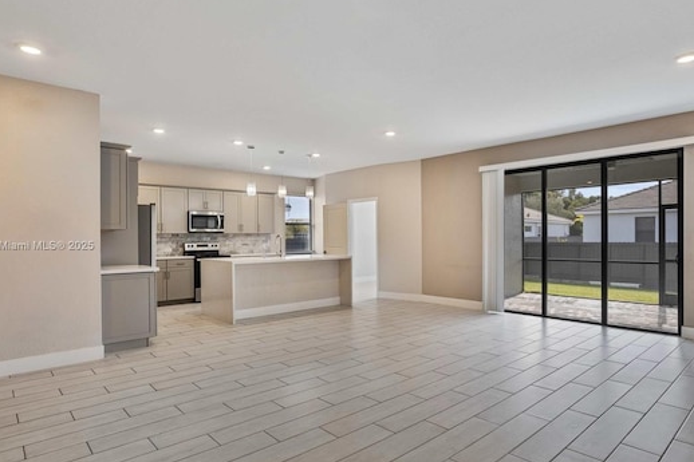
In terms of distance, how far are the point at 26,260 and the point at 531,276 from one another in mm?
6739

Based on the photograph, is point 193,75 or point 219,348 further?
point 219,348

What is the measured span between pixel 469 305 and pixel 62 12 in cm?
666

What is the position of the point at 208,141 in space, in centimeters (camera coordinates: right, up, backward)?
(-222, 143, -651)

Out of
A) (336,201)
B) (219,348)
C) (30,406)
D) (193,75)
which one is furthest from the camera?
(336,201)

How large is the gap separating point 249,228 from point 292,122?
14.2ft

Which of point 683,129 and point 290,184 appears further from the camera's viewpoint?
point 290,184

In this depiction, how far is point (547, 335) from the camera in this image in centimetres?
518

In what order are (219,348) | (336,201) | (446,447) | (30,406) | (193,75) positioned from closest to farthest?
(446,447), (30,406), (193,75), (219,348), (336,201)

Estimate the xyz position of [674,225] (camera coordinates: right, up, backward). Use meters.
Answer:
(4.31, 0.06, -5.23)

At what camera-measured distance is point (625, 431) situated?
2590 mm

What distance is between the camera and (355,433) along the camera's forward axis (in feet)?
8.45

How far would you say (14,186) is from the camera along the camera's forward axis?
3877 mm

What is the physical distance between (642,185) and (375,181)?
482 cm

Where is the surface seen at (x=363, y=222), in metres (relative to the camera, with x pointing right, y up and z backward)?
(0.48, 0.21, -11.30)

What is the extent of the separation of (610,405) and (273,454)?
2.55 metres

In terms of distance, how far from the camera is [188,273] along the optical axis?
804 centimetres

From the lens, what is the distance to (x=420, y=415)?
2.83 m

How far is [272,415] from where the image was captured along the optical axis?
286cm

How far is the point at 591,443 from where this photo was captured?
95.9 inches

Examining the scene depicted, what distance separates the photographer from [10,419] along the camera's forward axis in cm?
284

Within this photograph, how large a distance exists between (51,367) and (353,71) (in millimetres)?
4144

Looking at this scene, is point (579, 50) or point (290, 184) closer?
point (579, 50)
